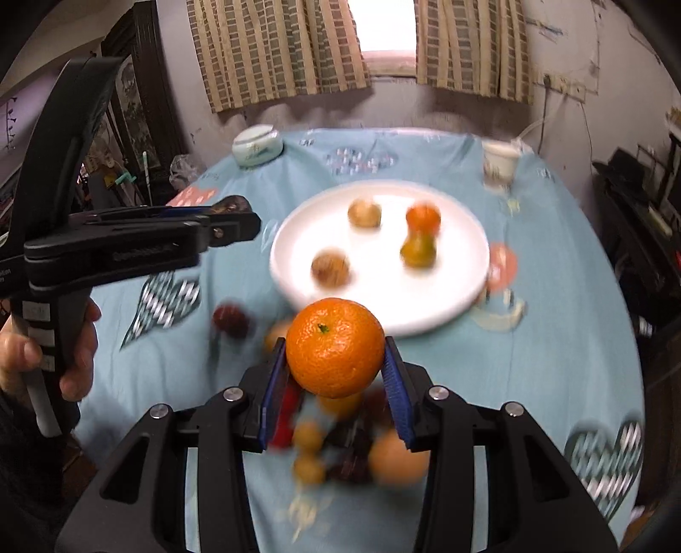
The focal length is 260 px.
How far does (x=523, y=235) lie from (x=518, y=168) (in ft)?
0.812

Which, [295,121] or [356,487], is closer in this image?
[356,487]

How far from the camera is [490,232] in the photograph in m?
0.314

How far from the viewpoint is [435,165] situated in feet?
1.548

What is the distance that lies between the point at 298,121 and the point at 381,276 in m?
1.182

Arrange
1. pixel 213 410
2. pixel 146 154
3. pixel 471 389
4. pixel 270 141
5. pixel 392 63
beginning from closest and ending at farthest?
1. pixel 213 410
2. pixel 471 389
3. pixel 270 141
4. pixel 392 63
5. pixel 146 154

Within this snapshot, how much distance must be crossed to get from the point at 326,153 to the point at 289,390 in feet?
1.736

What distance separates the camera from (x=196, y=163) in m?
1.114

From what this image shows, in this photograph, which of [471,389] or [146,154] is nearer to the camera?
[471,389]

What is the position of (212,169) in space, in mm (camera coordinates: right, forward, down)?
(-357, 643, -314)

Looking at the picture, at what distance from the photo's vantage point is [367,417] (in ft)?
0.586

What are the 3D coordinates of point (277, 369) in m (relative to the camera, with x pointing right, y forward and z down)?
(-0.023, 0.095, 0.035)

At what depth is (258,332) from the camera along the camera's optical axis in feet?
0.886

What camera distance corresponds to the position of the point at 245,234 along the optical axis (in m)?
0.156

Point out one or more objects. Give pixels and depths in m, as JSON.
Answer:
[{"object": "tan round fruit", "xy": [364, 213], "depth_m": 0.333}, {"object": "yellow-green fruit", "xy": [418, 251], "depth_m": 0.267}, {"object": "small orange fruit", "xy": [422, 217], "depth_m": 0.303}, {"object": "brown striped fruit", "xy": [330, 266], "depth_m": 0.263}]

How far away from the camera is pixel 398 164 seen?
48.8 centimetres

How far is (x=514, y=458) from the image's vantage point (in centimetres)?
4.4

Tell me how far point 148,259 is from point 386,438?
18.3cm
